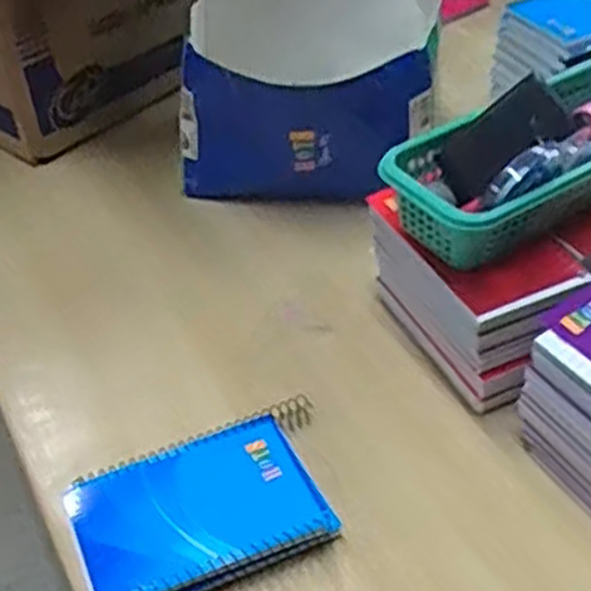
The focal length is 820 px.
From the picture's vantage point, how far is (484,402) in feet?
1.750

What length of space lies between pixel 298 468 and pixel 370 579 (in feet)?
0.250

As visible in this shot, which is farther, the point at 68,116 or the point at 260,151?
the point at 68,116

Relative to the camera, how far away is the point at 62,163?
0.800 metres

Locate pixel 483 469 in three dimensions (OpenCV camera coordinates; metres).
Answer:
(0.120, 0.111, 0.516)

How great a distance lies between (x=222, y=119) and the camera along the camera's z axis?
0.672 meters

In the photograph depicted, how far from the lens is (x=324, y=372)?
0.579m

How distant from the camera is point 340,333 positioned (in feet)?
2.011

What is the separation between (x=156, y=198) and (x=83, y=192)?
2.92 inches

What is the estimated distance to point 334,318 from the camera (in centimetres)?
62.5

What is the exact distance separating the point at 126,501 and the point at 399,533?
0.162m

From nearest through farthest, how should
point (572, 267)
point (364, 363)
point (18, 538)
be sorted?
point (572, 267) < point (364, 363) < point (18, 538)

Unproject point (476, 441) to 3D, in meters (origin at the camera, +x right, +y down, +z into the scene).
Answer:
(0.119, 0.096, 0.535)

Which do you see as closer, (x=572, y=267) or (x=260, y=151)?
(x=572, y=267)

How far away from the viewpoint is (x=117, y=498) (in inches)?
18.54

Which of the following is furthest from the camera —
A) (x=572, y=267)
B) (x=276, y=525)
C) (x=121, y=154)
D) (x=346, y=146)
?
(x=121, y=154)

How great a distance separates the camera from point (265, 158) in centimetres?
67.7

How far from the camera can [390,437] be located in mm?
535

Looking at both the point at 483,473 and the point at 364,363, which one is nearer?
the point at 483,473

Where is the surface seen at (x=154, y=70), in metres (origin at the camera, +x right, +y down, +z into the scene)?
(-0.140, -0.221, 0.840)

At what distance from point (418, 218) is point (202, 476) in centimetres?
20.1

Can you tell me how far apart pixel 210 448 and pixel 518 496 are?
19.2cm

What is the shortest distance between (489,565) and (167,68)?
0.597m
